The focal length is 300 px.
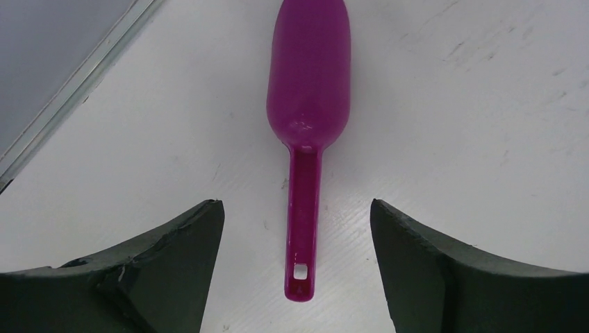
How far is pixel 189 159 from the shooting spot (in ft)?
0.794

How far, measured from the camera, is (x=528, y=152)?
221 mm

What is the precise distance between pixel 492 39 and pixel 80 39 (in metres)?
0.319

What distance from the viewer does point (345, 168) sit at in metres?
0.233

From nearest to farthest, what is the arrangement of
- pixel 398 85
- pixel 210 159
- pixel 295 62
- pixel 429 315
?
pixel 429 315 < pixel 295 62 < pixel 398 85 < pixel 210 159

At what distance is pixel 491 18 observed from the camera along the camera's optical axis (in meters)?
0.209

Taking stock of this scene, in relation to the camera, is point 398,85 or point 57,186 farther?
point 57,186

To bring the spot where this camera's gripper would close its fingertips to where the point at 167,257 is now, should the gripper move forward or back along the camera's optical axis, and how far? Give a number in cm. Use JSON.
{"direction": "back", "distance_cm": 6.2}

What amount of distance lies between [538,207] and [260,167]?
0.216 meters

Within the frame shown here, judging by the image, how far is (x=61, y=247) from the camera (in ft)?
0.871

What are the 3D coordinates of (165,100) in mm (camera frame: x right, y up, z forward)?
(-105, 55, 236)

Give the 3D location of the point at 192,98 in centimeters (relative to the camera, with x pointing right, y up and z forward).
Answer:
(-8.2, 5.6, 23.4)

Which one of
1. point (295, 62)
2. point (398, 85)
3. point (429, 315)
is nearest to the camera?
point (429, 315)

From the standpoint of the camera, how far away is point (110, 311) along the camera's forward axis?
62mm

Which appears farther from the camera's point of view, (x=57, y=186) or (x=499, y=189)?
(x=57, y=186)

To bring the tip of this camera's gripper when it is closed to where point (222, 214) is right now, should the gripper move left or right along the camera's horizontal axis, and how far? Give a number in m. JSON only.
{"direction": "left", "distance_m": 0.036}

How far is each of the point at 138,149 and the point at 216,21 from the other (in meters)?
0.119

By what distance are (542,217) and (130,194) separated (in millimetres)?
330

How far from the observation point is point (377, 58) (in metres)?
0.218

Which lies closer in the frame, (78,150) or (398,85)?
(398,85)

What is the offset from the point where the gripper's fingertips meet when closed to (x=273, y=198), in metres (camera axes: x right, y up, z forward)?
(-0.019, -0.004, 0.092)

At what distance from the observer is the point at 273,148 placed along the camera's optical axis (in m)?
0.235

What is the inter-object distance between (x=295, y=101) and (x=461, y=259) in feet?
0.460

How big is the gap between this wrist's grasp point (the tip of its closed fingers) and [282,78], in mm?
88

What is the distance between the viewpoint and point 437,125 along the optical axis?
22.3 cm

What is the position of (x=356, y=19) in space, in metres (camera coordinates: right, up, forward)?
(0.042, 0.108, 0.215)

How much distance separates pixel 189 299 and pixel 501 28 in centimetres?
25.5
